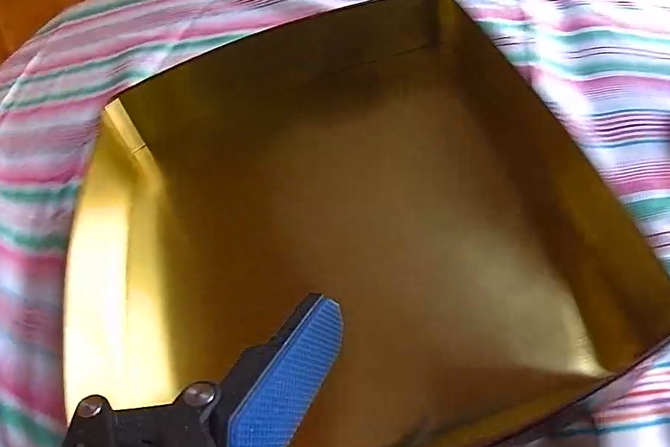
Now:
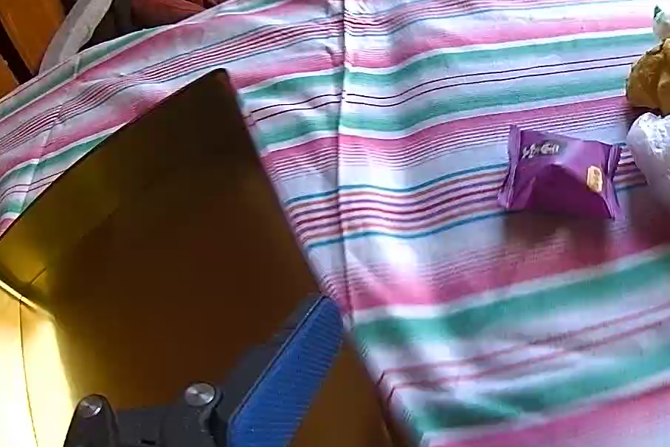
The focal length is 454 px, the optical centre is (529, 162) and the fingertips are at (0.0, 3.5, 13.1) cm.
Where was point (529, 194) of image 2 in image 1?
out of view
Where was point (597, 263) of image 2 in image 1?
out of view
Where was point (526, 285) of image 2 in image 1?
out of view
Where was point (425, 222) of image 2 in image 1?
[607, 138]
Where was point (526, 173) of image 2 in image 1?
out of view
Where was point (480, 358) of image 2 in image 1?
[657, 234]
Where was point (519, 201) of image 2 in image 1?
out of view
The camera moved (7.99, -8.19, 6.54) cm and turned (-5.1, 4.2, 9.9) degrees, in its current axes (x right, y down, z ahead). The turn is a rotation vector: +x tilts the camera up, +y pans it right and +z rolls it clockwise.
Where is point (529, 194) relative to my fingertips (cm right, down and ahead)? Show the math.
In image 1: out of view, so can't triangulate
Estimated depth ≈ 22.5 cm
Right of the camera = (x - centre x) * depth / focal length = (529 - 529) * 22.5 / 454 = 0.0 cm
Down from the camera = (y - centre y) * depth / focal length = (194 - 162) * 22.5 / 454 = 1.6 cm
From the fingertips = (right, down, depth) - fingertips = (0.0, 1.6, 22.5) - (0.0, 3.5, 13.1) = (0.0, -1.9, 9.4) cm
Between the fingers? no
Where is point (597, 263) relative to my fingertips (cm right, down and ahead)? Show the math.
In image 1: out of view, so can't triangulate
Estimated depth ≈ 22.2 cm
Right of the camera = (x - centre x) * depth / focal length = (597 - 529) * 22.2 / 454 = 3.3 cm
Down from the camera = (y - centre y) * depth / focal length = (263 - 162) * 22.2 / 454 = 4.9 cm
From the fingertips = (right, down, depth) - fingertips = (3.3, 4.9, 22.2) - (0.0, 3.5, 13.1) = (3.3, 1.4, 9.1) cm
Between the fingers? no
